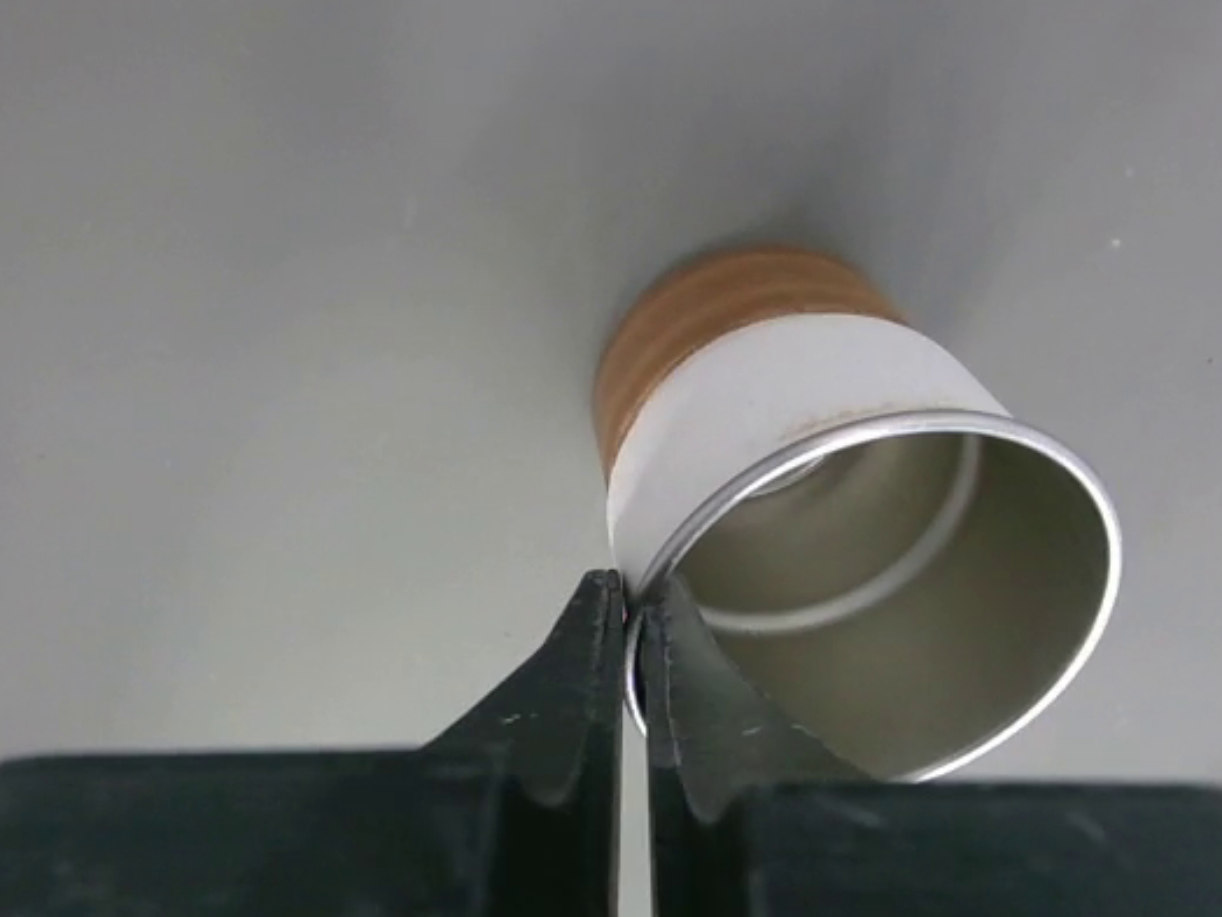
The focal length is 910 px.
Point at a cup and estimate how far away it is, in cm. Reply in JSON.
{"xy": [894, 551], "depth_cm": 18.2}
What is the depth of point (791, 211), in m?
0.184
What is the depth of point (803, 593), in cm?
18.7
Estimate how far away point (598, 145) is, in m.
0.172
